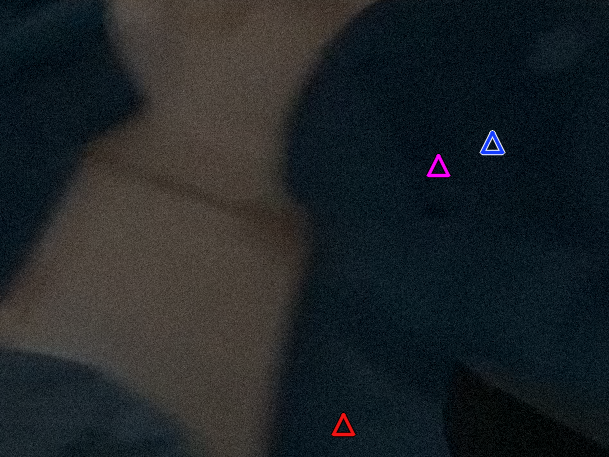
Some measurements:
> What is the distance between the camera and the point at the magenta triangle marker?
Roughly 0.355 metres from the viewpoint.
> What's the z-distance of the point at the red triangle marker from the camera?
Close to 0.304 metres.
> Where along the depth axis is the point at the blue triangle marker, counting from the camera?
Around 0.351 metres.
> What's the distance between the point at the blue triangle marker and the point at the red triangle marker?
They're about 0.125 metres apart.
